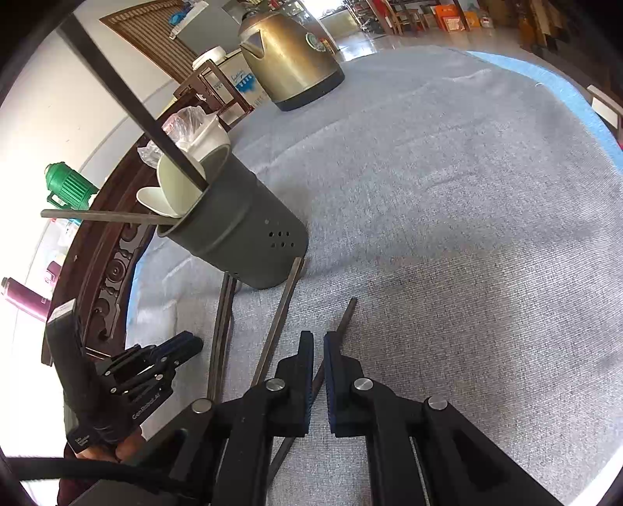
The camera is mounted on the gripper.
1. Report the point-to-point distance between point x=247, y=130 and point x=406, y=264.
(a) 18.5 inches
(b) 36.2 inches
a
2. Estimate how far from the lens point x=301, y=281 is.
(a) 7.3 inches
(b) 5.0 inches
(c) 3.5 inches
(d) 10.5 inches
a
3. How far is point x=505, y=386 from me, looking through this camera?
(a) 2.3 inches
(b) 3.4 inches
b
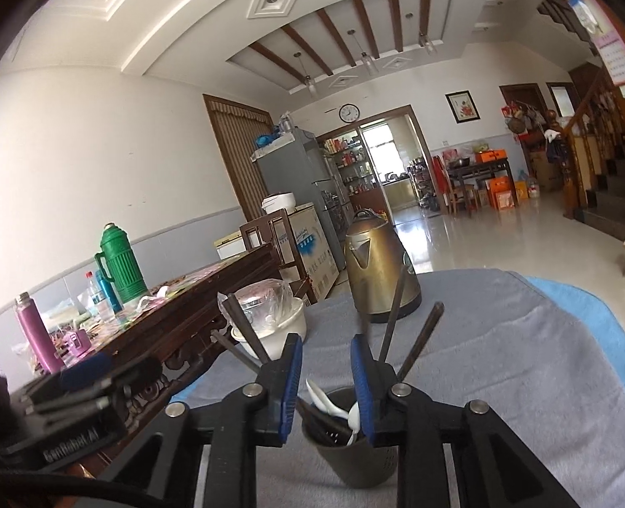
4. Report the point-to-point distance between point x=446, y=357 and point x=322, y=397.
(a) 8.9 inches
(b) 4.1 inches
(c) 6.1 inches
(d) 2.8 inches
a
5. Estimate how far from the lens point x=227, y=116 is.
(a) 217.7 inches
(b) 47.1 inches
(c) 467.9 inches
(d) 101.3 inches
d
6. How far is point x=187, y=126 from me, looking through this camera?
(a) 21.5 inches
(b) 40.9 inches
(c) 77.9 inches
(d) 11.3 inches
c
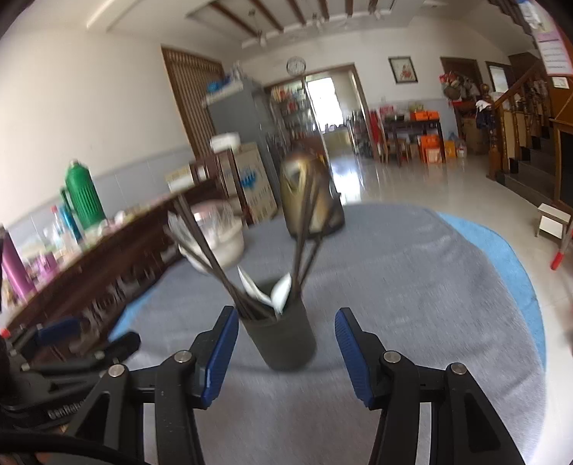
7. Report the point-to-point distance between point x=315, y=400 and point x=153, y=113.
(a) 178.0 inches
(b) 94.4 inches
b
8. Estimate how far from the lens point x=284, y=105 is.
(a) 71.0 inches
(b) 154.8 inches
(c) 337.3 inches
b
9. How far is point x=162, y=75 from me, looking through this camera?
(a) 72.4 inches
(b) 130.0 inches
a
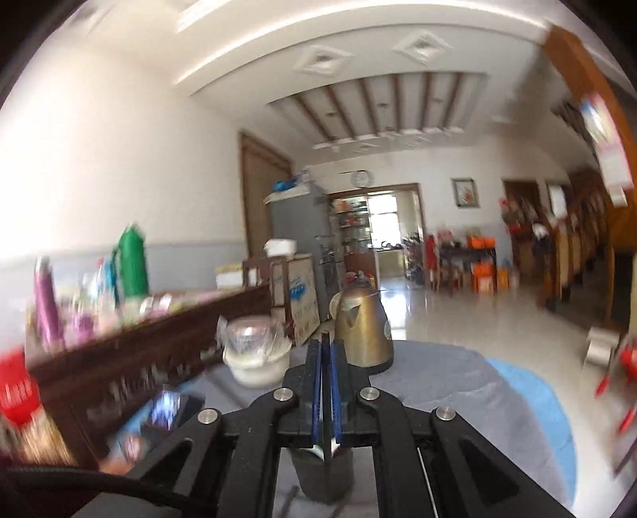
10. Report the point-to-point distance between point x=349, y=314 and point x=264, y=178.
(a) 114.2 inches
(b) 241.8 inches
(c) 1082.9 inches
(d) 511.7 inches
a
11. Estimate how far from the lens point x=385, y=373 is.
(a) 20.7 inches
(b) 30.3 inches
a
12. How far is point x=349, y=314 from me, looking through this camera?
(a) 13.1 inches
(b) 21.1 inches
(c) 33.9 inches
b
